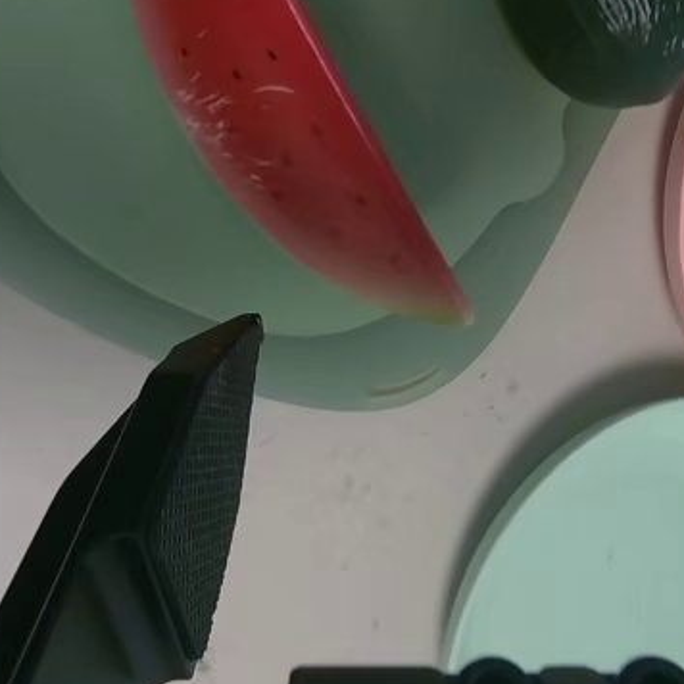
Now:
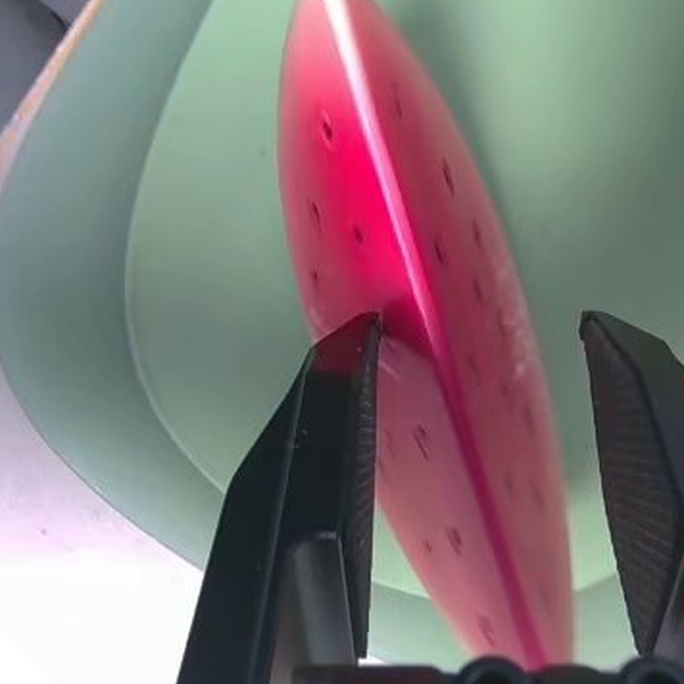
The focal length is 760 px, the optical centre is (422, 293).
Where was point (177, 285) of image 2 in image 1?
[14, 59]
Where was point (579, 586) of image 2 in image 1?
[375, 313]
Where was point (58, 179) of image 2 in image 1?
out of view
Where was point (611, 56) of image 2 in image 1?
out of view
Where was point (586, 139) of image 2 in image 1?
out of view
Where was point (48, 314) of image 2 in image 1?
out of view
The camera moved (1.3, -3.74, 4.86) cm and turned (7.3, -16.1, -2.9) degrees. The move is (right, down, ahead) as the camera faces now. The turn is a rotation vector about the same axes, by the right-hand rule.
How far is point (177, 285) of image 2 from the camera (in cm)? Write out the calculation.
Same point in image 1: (14, 59)
Lens distortion: small
Corrected for the turn = (14, 59) rotated by (-7.3, 16.1, 2.9) degrees = (275, 166)
Disparity in y = 166 - 285 = -119 px
Pixels from centre = 166 - 293 = -127 px
Depth = (focal length * move down - pixels from centre * move ahead) / disparity = (760 * (-3.74) - (-127) * 4.86) / (-119) = (-2842.4 - (-617.22)) / (-119) = -2225.18 / (-119) = 18.7 cm
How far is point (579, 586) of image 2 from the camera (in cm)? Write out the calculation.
Same point in image 1: (375, 313)
Lens distortion: small
Corrected for the turn = (375, 313) rotated by (-7.3, 16.1, 2.9) degrees = (589, 416)
Disparity in y = 416 - 586 = -170 px
Pixels from centre = 416 - 293 = 123 px
Depth = (focal length * move down - pixels from centre * move ahead) / disparity = (760 * (-3.74) - 123 * 4.86) / (-170) = (-2842.4 - 597.78) / (-170) = -3440.18 / (-170) = 20.2 cm
